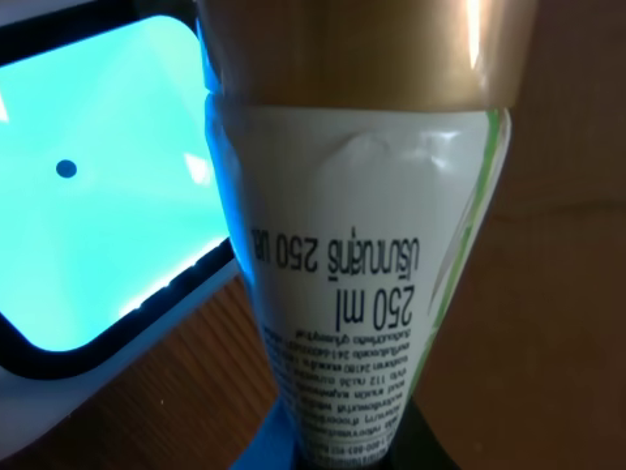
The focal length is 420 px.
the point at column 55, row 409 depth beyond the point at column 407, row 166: 2.0in
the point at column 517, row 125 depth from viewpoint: 6.4in
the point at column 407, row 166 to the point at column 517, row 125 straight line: 5.3in
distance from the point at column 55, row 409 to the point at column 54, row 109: 2.7in
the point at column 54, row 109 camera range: 3.8in
